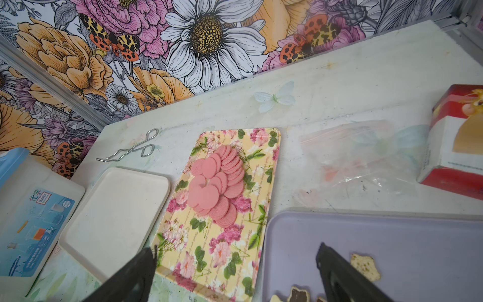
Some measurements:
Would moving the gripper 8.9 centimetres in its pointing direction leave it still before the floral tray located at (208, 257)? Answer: Yep
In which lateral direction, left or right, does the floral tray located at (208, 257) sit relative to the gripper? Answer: Left
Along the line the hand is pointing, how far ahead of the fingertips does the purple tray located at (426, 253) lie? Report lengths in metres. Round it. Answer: 0.07 metres
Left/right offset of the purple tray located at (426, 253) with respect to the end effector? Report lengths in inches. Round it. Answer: 9 inches to the right
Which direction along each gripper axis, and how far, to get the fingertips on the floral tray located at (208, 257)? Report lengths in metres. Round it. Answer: 0.05 metres to the left, then 0.18 metres down, then 0.12 metres forward
